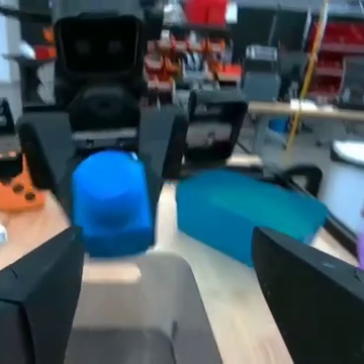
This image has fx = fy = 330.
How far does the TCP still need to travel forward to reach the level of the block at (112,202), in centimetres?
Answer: 1.5 centimetres
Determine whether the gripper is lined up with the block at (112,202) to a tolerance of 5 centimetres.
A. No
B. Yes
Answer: B
